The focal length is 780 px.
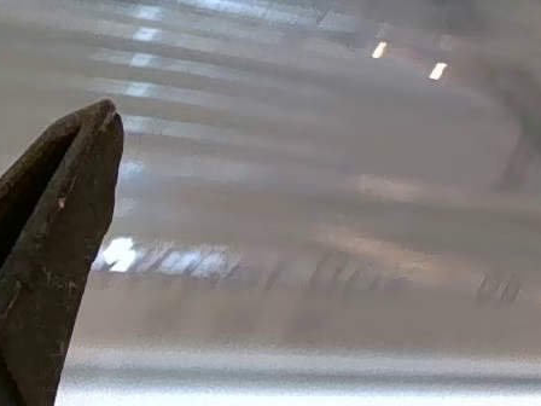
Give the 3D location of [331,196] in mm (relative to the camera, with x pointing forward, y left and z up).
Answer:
(239, -19, 2)

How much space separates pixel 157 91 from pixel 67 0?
1.28 inches

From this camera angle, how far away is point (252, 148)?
22.4cm

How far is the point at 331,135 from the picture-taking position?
226 millimetres

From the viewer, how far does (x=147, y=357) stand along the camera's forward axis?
0.249 metres

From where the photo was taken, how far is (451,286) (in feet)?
0.873

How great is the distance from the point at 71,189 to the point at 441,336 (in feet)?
0.633

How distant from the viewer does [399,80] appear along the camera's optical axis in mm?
218

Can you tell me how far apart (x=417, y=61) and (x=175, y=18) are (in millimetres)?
68

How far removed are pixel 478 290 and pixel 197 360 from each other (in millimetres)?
98

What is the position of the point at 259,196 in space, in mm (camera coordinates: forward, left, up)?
(234, 3, 2)

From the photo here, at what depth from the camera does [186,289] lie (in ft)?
0.805

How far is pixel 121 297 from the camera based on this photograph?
0.800 ft

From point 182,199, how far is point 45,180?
118 mm

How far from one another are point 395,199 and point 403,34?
0.056 metres

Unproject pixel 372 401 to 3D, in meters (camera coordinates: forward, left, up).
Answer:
(0.280, -0.036, -0.070)

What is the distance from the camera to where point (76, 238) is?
112 millimetres

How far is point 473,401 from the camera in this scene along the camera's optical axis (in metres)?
0.292
